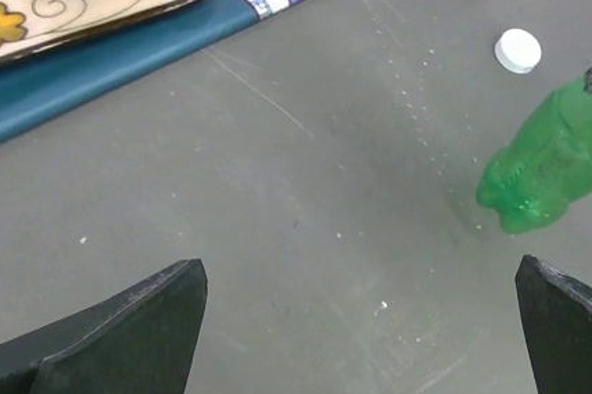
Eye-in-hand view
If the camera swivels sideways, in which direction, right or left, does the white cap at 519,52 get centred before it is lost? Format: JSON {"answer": "right"}
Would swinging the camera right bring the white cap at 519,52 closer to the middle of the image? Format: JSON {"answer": "yes"}
